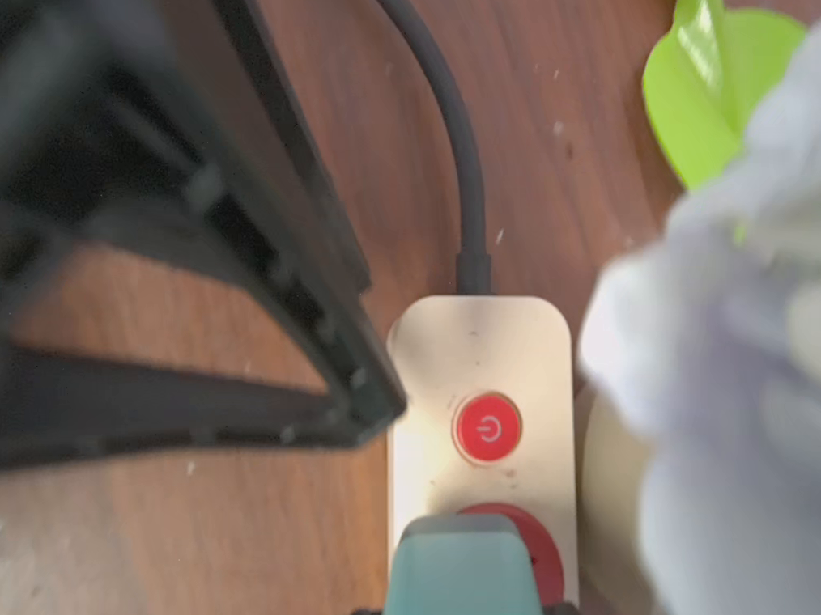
The range from the camera to the red button located at column 490, row 417 is 128 mm.
The red button located at column 490, row 417 has a width of 16 mm.
